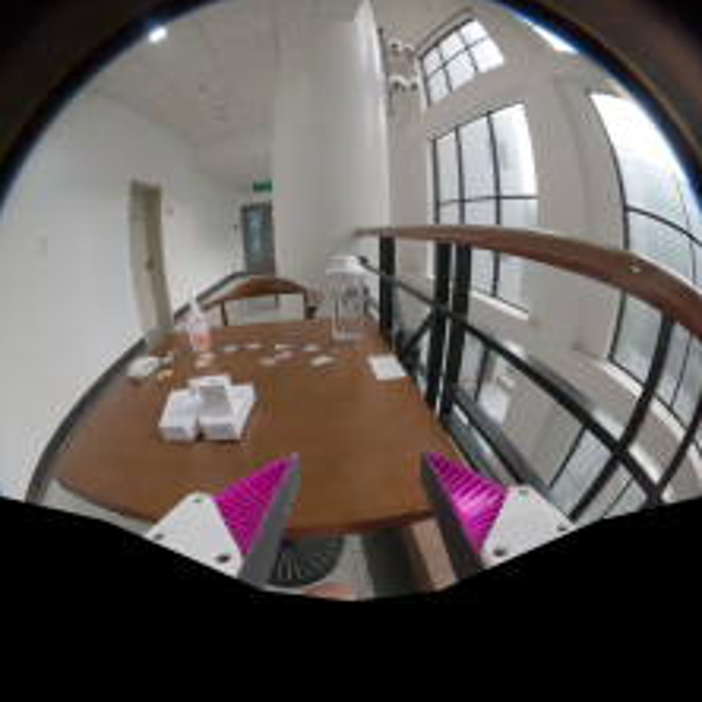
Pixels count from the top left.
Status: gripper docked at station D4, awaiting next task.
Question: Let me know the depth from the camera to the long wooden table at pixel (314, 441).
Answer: 0.37 meters

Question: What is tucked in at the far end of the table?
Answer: A wooden chair

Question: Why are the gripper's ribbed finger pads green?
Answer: They aren't green; the ribbed pads are magenta.

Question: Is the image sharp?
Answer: No, it looks rather soft and low in resolution, with fine details blurred.

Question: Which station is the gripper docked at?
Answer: The gripper is docked at station D4.

